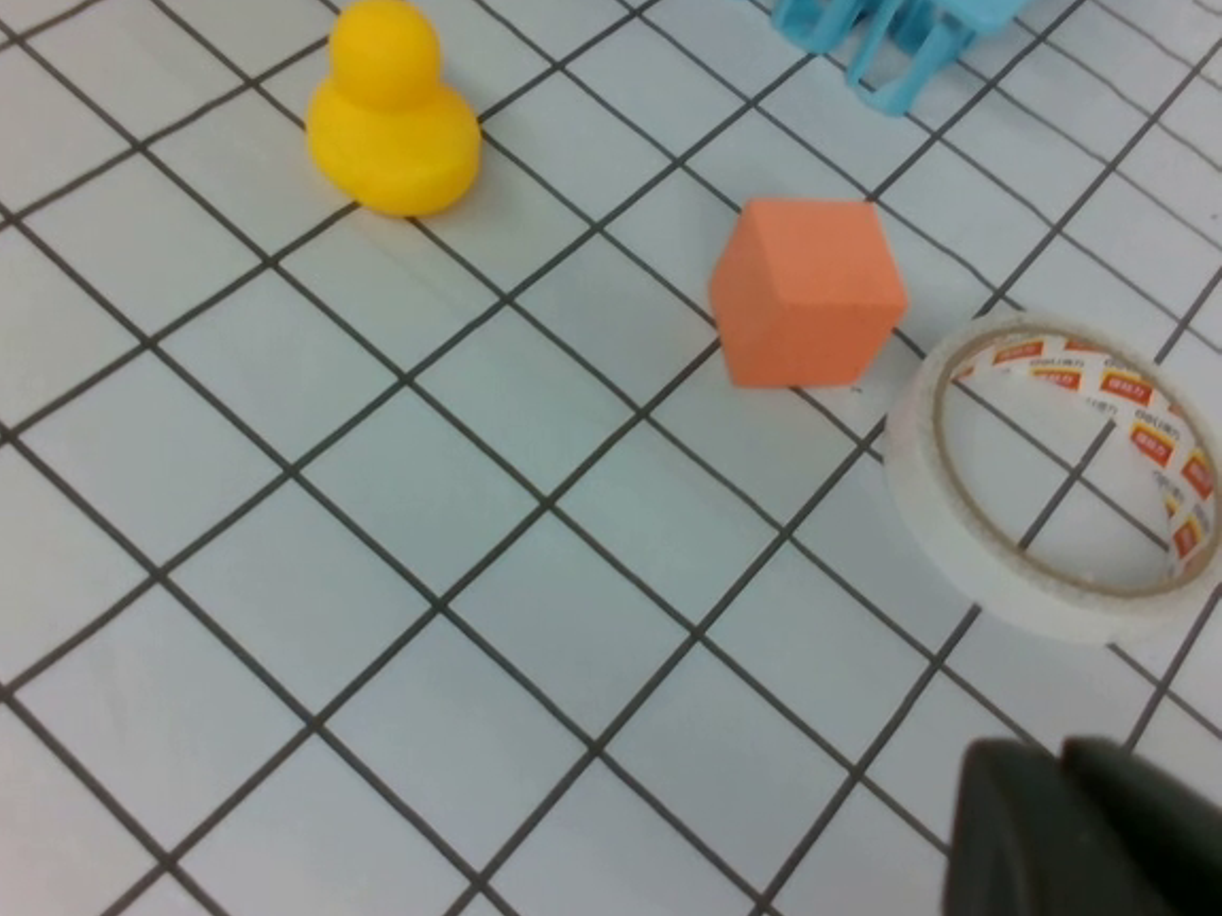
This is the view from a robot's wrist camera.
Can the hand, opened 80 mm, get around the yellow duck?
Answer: yes
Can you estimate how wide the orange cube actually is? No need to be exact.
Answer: 54 mm
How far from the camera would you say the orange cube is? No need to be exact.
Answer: 323 mm
